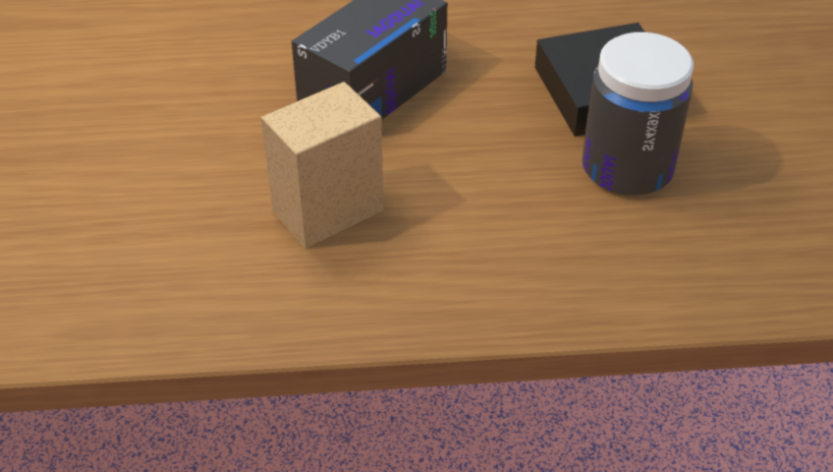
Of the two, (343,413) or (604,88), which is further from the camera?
(343,413)

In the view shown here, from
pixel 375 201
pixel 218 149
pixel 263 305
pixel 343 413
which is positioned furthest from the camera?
pixel 343 413

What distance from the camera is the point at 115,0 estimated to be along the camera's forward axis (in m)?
1.064

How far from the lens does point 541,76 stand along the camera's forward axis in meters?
0.978

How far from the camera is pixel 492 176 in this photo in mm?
896

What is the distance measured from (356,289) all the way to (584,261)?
0.167 m

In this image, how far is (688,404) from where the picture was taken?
4.893ft

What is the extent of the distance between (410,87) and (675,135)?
0.230 metres

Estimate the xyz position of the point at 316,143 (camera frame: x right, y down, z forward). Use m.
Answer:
(-0.068, -0.063, 0.782)

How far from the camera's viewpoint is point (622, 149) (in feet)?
2.771

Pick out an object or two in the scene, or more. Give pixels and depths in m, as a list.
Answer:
- jar (638, 113): 0.817 m

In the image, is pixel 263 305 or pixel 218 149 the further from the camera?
pixel 218 149

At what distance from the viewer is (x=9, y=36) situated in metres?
1.024

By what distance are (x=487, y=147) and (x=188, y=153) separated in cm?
23.9

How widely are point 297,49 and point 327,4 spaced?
17.1cm

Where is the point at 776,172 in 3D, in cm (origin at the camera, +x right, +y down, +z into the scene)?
(28.2, -5.0, 90.0)

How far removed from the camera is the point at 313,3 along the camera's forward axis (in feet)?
3.480

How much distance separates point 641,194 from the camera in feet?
2.865
